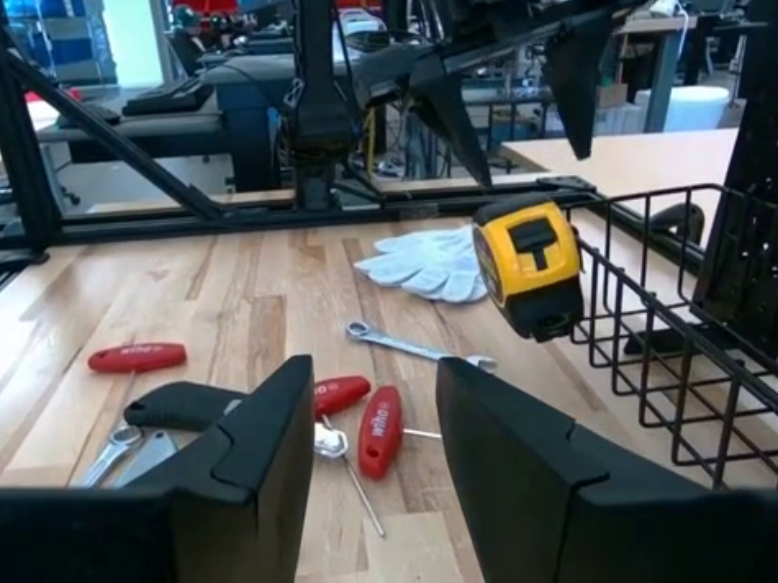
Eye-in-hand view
Q: What distance along the pointing axis separates the jaws from the wrench located at (359, 329)?
1: 32.1 centimetres 2: 69.3 centimetres 3: 323.6 centimetres 4: 149.8 centimetres
A: 1: 32.1 centimetres
